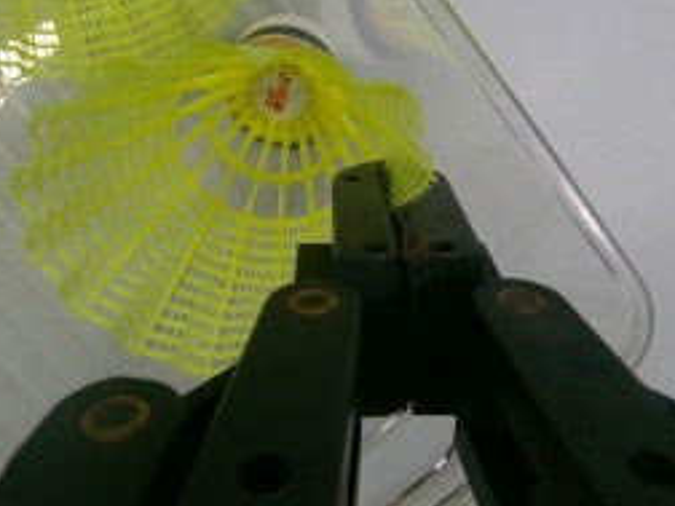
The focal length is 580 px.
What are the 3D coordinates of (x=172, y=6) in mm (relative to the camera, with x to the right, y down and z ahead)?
(-39, -59, 138)

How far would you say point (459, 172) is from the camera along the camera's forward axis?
6.31 inches

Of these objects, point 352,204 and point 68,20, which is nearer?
point 352,204

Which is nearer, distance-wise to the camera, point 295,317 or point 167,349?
point 295,317

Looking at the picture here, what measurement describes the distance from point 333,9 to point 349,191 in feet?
0.215

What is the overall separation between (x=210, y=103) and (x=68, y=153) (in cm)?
3.7

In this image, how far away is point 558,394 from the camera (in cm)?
6.2

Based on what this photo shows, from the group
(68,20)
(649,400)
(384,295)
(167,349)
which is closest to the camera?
(649,400)

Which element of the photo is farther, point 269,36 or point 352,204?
point 269,36

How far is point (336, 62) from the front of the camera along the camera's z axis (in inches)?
5.59

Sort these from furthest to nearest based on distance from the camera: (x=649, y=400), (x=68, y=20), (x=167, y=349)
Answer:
(x=167, y=349)
(x=68, y=20)
(x=649, y=400)

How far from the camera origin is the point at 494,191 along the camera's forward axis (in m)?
0.162

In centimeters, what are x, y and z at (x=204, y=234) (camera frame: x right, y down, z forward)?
(-3.6, -0.5, 15.9)

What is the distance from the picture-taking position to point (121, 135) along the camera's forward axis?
0.147 metres

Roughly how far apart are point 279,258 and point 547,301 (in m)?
0.095

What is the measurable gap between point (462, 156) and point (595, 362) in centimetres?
10.1

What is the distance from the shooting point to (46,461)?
0.056 meters

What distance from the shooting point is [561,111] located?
16.2cm

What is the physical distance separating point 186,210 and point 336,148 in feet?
0.143

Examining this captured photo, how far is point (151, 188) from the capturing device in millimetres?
152

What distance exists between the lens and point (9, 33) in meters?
0.130

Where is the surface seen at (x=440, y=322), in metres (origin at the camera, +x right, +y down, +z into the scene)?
(0.016, 0.011, 0.088)

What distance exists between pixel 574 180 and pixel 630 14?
50 mm
